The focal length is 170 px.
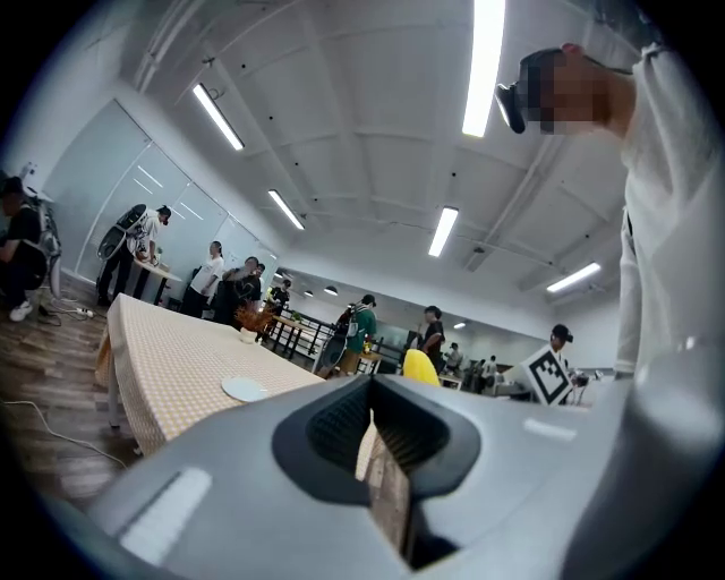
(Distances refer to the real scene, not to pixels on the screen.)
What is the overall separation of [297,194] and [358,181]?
150.4cm

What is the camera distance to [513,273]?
3.507 metres

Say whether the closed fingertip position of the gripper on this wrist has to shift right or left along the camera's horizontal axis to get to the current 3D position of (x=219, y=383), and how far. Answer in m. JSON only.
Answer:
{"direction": "left", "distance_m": 0.456}

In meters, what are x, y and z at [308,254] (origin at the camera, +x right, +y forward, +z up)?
(-1.675, 4.822, 1.010)

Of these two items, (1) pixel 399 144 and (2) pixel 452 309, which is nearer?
(1) pixel 399 144

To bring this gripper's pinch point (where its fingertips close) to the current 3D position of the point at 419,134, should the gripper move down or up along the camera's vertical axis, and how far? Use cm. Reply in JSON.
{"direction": "up", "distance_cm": 212.7}

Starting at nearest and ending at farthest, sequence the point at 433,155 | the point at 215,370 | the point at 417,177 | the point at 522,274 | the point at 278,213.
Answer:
the point at 215,370
the point at 433,155
the point at 417,177
the point at 522,274
the point at 278,213

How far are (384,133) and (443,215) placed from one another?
1455mm

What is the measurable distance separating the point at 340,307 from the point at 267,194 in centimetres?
394.7

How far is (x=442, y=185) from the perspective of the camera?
2.425 meters

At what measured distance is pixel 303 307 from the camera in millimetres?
5858

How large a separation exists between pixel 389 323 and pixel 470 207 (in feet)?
13.004

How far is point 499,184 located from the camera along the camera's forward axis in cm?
196.4

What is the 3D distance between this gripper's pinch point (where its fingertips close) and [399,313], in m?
5.429

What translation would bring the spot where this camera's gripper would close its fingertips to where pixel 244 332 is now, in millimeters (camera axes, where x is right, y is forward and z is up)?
(-748, 787, -214)

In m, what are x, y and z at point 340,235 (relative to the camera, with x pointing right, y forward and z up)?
(-0.737, 4.808, 1.560)

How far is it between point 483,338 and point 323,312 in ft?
17.828

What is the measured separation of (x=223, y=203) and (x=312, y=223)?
7.931ft

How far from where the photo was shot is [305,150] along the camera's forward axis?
99.15 inches

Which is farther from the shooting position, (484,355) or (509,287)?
(484,355)

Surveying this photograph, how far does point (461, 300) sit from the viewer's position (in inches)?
148.77

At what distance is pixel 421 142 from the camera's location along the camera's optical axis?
190.9cm

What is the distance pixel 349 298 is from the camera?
5.630 metres

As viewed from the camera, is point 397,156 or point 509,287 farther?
point 509,287

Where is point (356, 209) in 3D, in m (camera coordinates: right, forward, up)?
(-0.223, 3.779, 1.866)

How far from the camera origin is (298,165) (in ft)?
9.621

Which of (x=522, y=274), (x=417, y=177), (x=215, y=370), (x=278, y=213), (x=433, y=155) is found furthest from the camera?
(x=278, y=213)
